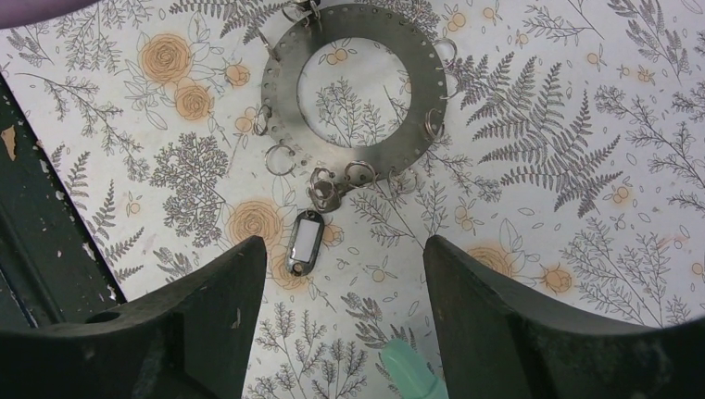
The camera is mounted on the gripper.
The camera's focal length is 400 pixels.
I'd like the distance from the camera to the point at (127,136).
29.8 cm
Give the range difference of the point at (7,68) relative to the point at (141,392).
23.7 cm
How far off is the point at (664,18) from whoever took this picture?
31.4 cm
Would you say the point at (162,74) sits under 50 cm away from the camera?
yes
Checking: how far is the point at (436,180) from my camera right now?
30.1 cm
